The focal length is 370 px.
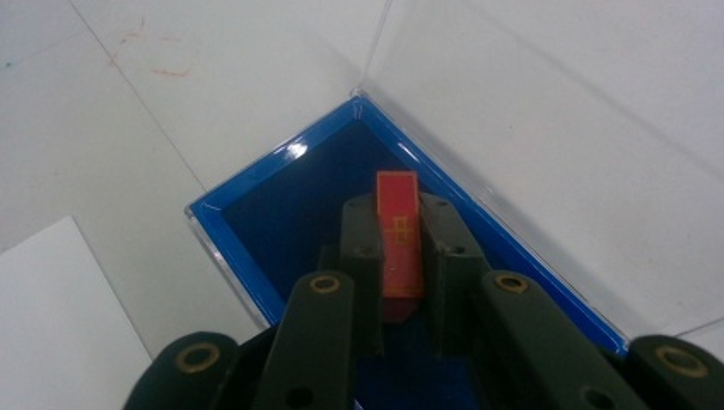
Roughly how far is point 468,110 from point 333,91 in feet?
0.212

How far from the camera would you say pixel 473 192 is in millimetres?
156

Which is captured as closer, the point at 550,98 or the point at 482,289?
the point at 482,289

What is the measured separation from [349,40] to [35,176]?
0.158 meters

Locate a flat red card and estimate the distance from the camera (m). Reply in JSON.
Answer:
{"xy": [398, 245], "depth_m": 0.092}

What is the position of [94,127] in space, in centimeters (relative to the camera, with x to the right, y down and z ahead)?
(-12.4, -3.6, 17.2)

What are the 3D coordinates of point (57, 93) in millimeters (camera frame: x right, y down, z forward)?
(-149, -55, 181)

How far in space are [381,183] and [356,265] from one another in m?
0.033

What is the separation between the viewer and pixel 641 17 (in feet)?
0.645

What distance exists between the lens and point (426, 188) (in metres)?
0.140

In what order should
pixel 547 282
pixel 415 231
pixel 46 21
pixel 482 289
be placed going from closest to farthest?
1. pixel 482 289
2. pixel 415 231
3. pixel 547 282
4. pixel 46 21

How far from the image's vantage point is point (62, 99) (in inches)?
7.05

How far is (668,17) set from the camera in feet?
0.645

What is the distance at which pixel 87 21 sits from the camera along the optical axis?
0.201 m

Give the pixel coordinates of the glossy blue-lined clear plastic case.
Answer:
(256, 219)

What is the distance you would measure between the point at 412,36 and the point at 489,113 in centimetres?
6.0

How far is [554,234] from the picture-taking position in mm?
147

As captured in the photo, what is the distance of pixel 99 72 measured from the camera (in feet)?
0.610

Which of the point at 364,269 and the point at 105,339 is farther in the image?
the point at 105,339
